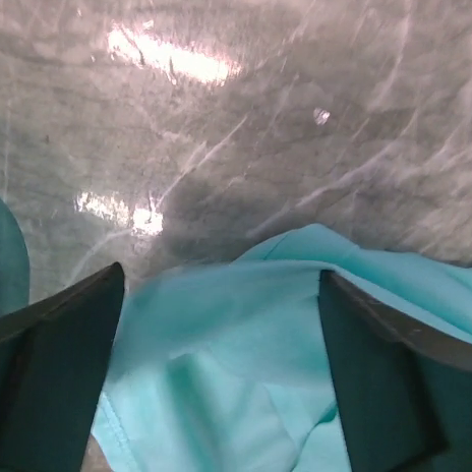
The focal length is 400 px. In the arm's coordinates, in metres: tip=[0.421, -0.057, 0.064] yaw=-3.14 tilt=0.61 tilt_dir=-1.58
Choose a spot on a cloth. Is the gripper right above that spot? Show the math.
Cloth: at (247, 361)
Spot straight below the gripper: (224, 237)
Offset right in the image ≈ 0.012 m
Offset up in the image ≈ -0.057 m
Image right, in the arm's axes = (cos(yaw), sin(yaw)) = (cos(-3.14), sin(-3.14)) = (-1.000, -0.002)
Image up, in the arm's axes = (-sin(yaw), cos(yaw)) = (0.002, -1.000)
Move = offset right × image right + offset up × image up = 0.012 × (-1.000, -0.002) + (-0.057) × (0.002, -1.000) = (-0.012, 0.057) m
Target = tip + move = (0.421, -0.057) + (-0.012, 0.057) = (0.409, 0.000) m
Distance to move = √((-0.012)² + 0.057²) = 0.058 m
Lined up (within 0.02 m)? 0.058 ≥ 0.02, so no
